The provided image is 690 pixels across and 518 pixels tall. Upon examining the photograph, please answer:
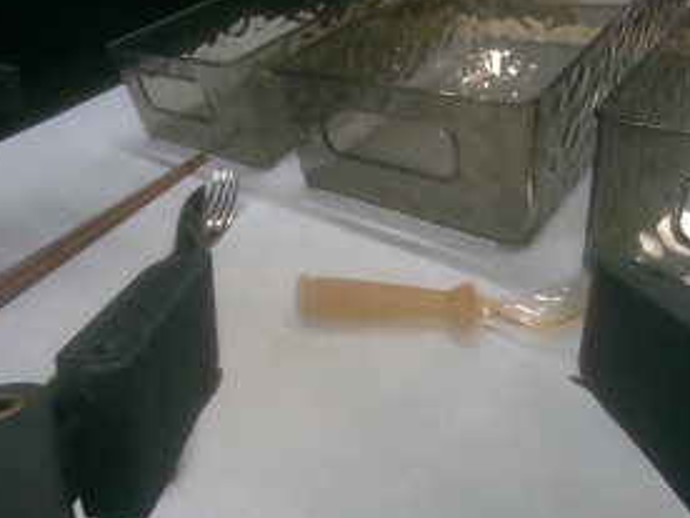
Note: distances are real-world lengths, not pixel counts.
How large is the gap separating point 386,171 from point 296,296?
8.5 cm

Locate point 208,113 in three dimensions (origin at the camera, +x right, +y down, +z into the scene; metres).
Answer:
(-0.092, -0.098, 0.367)

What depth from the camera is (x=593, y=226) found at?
0.22 metres

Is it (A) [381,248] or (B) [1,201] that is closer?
(A) [381,248]

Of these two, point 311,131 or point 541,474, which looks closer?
point 541,474

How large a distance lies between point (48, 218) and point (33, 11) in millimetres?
358

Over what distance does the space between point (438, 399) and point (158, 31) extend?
37.6 cm

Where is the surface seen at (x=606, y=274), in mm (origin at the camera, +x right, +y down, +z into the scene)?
(38, 2, 78)

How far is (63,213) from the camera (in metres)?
0.38

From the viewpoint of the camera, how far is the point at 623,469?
0.577ft

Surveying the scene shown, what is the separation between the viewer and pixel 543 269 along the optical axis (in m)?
0.25

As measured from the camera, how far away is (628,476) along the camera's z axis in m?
0.17

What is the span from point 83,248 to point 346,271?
6.90 inches

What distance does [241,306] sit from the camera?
0.27 m

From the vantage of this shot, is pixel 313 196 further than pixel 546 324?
Yes

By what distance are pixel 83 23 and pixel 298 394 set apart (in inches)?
22.92

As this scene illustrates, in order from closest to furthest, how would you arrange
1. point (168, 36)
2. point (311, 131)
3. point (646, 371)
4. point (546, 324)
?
point (646, 371)
point (546, 324)
point (311, 131)
point (168, 36)

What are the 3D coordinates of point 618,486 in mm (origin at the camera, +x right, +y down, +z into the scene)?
(87, 72, 172)

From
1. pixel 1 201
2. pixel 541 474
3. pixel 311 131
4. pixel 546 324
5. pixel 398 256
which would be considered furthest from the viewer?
pixel 1 201

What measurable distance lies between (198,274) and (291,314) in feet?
0.56

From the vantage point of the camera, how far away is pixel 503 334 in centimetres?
22.7

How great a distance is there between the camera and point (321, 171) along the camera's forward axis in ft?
1.06

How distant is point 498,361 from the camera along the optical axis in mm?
217
